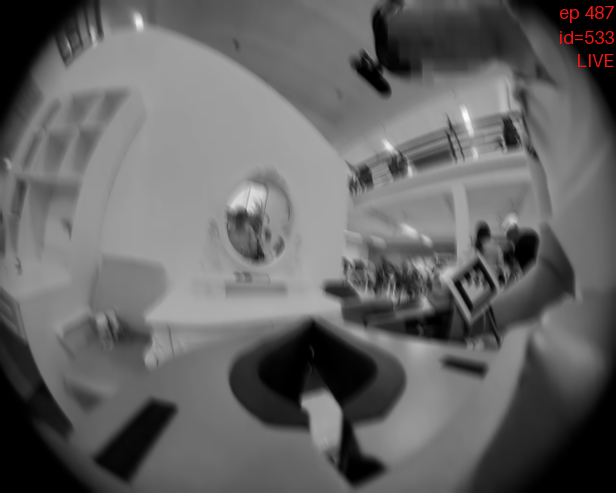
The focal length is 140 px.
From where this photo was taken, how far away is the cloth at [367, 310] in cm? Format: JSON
{"result_cm": 20.1}
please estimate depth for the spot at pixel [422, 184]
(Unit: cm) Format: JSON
{"result_cm": 204.8}
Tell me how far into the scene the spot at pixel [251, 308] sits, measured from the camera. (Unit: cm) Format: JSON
{"result_cm": 60.7}
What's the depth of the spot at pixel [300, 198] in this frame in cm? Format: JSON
{"result_cm": 108.5}
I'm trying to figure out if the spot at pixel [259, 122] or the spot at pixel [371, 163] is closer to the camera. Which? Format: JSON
{"result": "spot at pixel [259, 122]"}
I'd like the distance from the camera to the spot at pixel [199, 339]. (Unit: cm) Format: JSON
{"result_cm": 39.0}
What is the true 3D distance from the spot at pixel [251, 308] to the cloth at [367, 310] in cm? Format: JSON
{"result_cm": 56.4}
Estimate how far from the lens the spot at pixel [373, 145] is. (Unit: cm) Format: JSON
{"result_cm": 373.8}
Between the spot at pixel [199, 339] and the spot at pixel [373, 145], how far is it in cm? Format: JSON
{"result_cm": 539.4}
